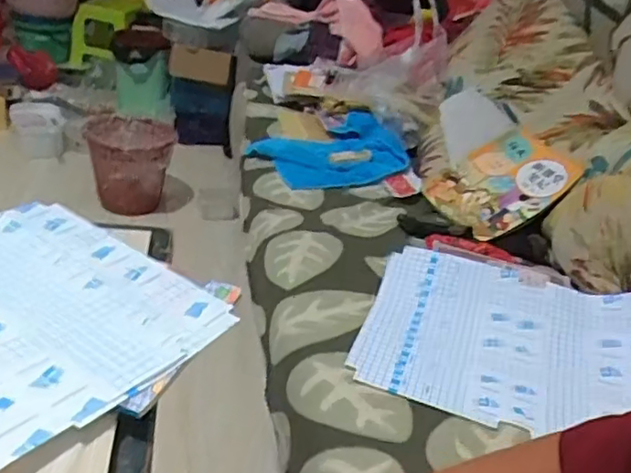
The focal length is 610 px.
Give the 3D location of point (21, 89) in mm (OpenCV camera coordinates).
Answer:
(-1163, -584, 2423)

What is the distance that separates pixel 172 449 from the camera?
1201 mm

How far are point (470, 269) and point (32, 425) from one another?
669 millimetres

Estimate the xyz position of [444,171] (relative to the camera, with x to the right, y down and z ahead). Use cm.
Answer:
(26.5, -13.4, 125.3)

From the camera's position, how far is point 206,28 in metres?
2.207

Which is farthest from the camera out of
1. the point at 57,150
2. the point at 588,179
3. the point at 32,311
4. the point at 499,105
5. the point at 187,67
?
the point at 187,67

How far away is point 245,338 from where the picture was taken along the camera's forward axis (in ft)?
4.213

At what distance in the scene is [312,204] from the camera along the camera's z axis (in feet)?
3.865

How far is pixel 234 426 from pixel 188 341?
2.645 feet

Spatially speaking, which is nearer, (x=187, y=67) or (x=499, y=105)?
(x=499, y=105)

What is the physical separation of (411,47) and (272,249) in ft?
2.639

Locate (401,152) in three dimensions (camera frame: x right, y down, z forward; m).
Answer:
(0.195, -0.188, 1.379)

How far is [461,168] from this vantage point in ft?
4.011

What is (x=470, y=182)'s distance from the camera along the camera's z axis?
1.196m

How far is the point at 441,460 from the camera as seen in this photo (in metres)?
0.669

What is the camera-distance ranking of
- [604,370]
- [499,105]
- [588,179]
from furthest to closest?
[499,105] > [588,179] > [604,370]

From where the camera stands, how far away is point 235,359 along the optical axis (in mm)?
1280

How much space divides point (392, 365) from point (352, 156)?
25.29 inches

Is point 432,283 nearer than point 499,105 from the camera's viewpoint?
Yes

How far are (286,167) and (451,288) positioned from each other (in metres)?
0.507

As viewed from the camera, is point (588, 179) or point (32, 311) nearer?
point (32, 311)

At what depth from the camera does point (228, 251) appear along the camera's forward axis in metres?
1.929

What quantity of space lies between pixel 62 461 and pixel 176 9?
2.137 meters
